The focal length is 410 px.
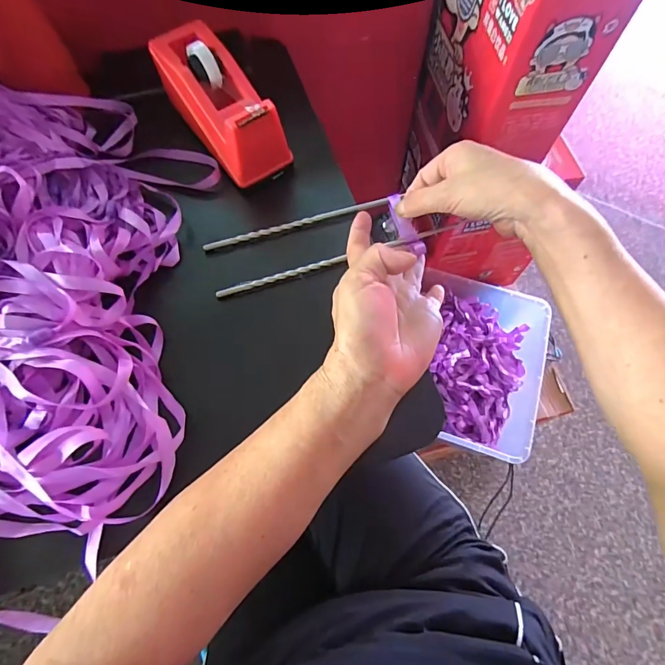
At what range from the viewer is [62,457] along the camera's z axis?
26.5 centimetres

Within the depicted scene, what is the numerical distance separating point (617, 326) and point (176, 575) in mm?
308

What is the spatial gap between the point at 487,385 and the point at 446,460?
0.379 m

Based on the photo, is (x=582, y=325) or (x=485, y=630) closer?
(x=582, y=325)

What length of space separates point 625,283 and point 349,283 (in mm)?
180

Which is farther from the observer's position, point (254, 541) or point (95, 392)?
point (95, 392)

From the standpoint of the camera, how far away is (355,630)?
1.209ft

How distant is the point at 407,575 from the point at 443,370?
0.360 meters

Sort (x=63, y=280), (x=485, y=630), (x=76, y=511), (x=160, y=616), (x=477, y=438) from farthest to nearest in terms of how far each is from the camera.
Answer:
(x=477, y=438) > (x=485, y=630) > (x=63, y=280) > (x=76, y=511) > (x=160, y=616)

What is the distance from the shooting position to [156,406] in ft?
1.015

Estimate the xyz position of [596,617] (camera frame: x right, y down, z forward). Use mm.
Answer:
(579, 625, 897)

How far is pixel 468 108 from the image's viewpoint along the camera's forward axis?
1.677ft

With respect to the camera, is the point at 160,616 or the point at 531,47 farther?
the point at 531,47

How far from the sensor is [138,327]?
0.326 meters

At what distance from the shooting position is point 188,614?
0.221 m

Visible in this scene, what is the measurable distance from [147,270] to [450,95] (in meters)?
0.456

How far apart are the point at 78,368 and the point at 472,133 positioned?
19.56 inches

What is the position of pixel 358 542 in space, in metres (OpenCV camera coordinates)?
(0.027, 0.218, 0.425)

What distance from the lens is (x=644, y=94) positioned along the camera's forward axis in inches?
66.80

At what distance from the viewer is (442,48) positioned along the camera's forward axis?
0.556 metres

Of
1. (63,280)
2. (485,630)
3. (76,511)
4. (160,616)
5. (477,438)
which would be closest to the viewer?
(160,616)

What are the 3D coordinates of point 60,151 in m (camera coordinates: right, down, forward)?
(-0.247, -0.165, 0.372)

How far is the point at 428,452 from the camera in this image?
1.038 metres
